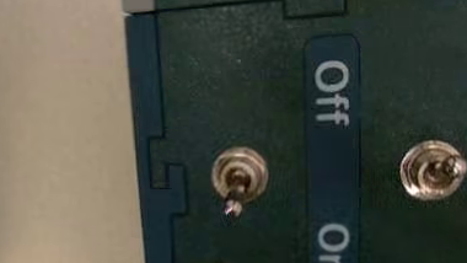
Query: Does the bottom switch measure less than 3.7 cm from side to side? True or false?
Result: true
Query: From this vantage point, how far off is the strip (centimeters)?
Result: 15.8 cm.
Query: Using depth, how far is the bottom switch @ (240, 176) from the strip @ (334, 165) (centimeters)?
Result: Roughly 2.9 cm.
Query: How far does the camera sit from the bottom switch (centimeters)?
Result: 16.3 cm from the camera.
